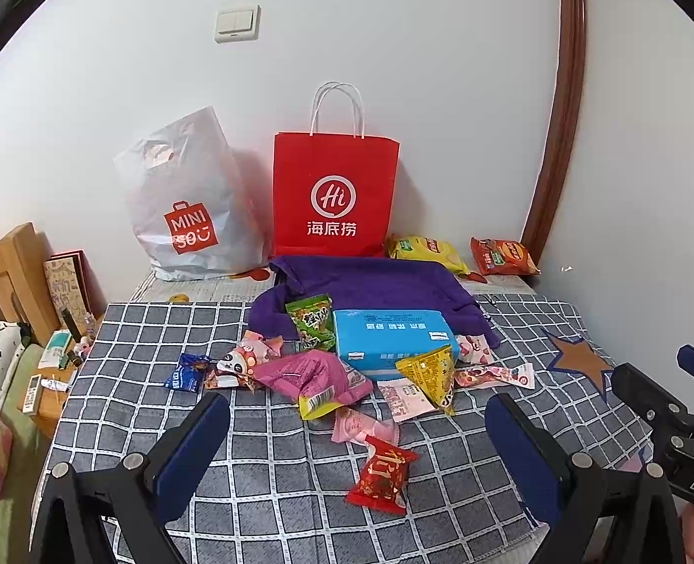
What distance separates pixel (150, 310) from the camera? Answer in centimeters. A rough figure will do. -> 43
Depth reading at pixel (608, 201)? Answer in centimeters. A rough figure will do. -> 50
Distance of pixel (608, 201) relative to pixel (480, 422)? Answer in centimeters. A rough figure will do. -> 61
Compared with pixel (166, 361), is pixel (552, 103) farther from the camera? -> Yes.
